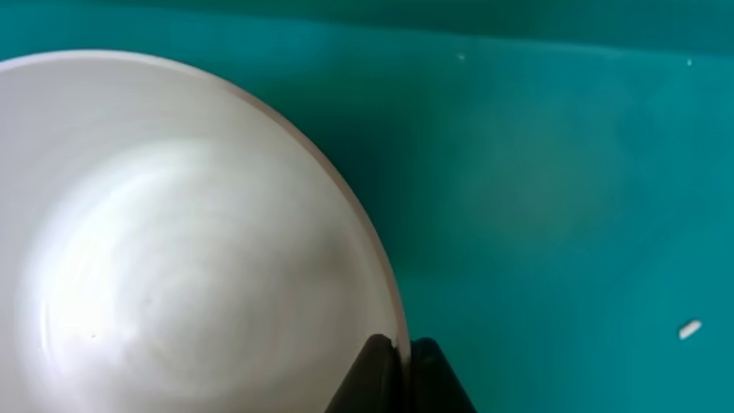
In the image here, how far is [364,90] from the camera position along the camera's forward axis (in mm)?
132

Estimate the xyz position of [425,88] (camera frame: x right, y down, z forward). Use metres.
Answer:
(0.016, -0.032, 0.130)

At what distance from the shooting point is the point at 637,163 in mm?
124

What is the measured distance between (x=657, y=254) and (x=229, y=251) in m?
0.109

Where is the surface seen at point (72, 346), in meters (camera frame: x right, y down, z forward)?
(-0.068, 0.032, 0.120)

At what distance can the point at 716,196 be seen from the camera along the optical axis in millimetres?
122

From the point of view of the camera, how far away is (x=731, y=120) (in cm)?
12.1

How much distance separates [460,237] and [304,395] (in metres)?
0.054

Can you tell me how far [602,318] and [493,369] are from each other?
32 mm

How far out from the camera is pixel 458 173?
13.0 cm

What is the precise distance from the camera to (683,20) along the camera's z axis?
11.6cm

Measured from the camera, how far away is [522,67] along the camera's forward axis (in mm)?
127

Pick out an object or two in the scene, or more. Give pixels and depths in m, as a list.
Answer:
- white bowl [144,260]: 0.122 m
- teal tray [645,138]: 0.124 m

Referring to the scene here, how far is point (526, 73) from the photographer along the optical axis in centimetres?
12.7
